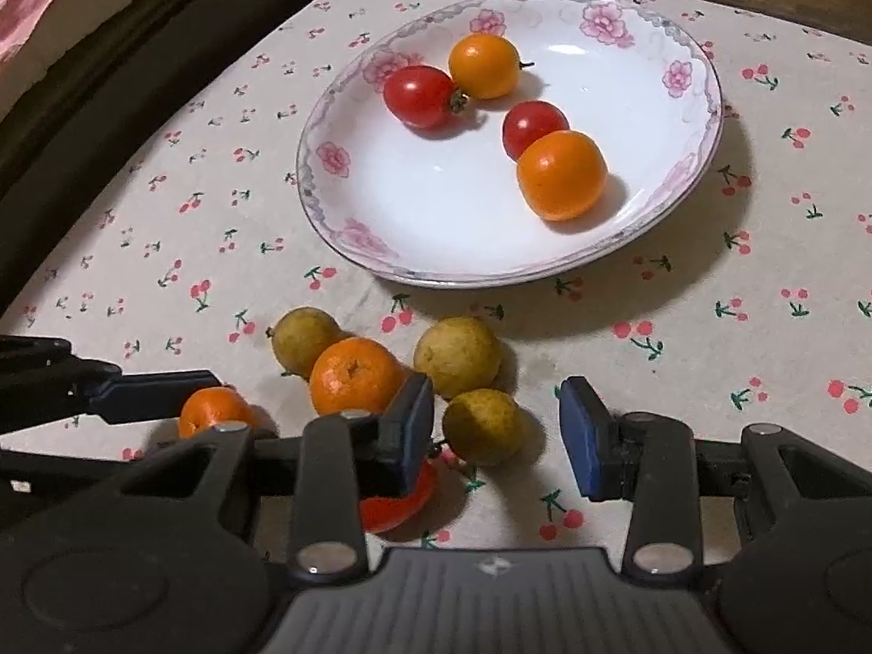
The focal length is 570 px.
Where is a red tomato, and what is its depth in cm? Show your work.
Position in the image: (533, 118)
Endpoints: (503, 140), (556, 108)
Size in pixels = √((556 - 503)² + (140 - 108)²) = 62 px
Actual size ≈ 2.6 cm
Distance from the camera = focal length · actual size / size in pixels = 570 · 2.6 / 62 = 23.9 cm
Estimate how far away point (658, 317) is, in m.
0.20
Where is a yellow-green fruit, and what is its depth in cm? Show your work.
Position in the image: (460, 351)
Endpoints: (431, 327), (488, 386)
Size in pixels = √((488 - 431)² + (386 - 327)²) = 82 px
Actual size ≈ 2.7 cm
Distance from the camera = focal length · actual size / size in pixels = 570 · 2.7 / 82 = 18.8 cm
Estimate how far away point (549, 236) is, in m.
0.22
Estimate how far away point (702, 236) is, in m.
0.22
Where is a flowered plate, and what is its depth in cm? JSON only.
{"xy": [426, 212], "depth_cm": 24.7}
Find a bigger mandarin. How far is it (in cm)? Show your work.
Position in the image: (563, 174)
Endpoints: (523, 195), (602, 156)
Size in pixels = √((602 - 523)² + (195 - 156)²) = 88 px
Actual size ≈ 3.3 cm
Distance from the camera = focal length · actual size / size in pixels = 570 · 3.3 / 88 = 21.4 cm
